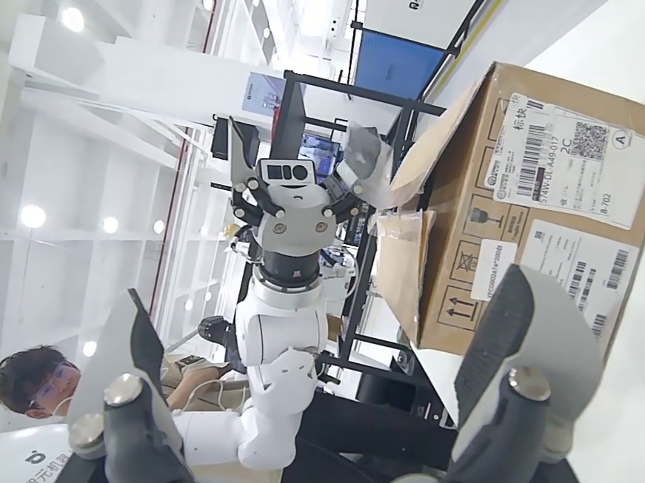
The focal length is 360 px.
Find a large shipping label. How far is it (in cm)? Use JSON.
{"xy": [571, 159], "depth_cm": 29.1}
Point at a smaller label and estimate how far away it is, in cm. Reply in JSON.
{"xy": [571, 261], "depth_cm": 29.8}
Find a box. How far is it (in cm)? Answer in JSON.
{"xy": [448, 249], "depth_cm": 30.1}
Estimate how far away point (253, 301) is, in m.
0.381
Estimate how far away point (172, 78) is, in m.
3.904
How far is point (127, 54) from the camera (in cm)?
384.2
